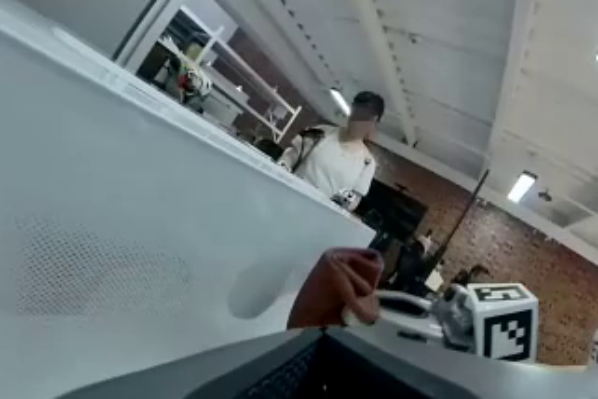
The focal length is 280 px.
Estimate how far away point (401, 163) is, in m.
4.711
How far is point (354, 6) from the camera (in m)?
2.506
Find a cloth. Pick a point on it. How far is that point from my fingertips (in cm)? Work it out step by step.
Where the fingertips would meet: at (335, 325), depth ≈ 11.0 cm
Cloth: at (345, 276), depth ≈ 25.7 cm
Ahead = object depth − fingertip depth = 25.7 − 11.0 = 14.7 cm
Right of the fingertips ≈ 2.0 cm
Down from the fingertips ≈ 2.2 cm
Distance = √(ahead² + right² + down²) = √(14.7² + 2.0² + 2.2²) = 15.0 cm
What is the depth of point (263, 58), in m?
4.160
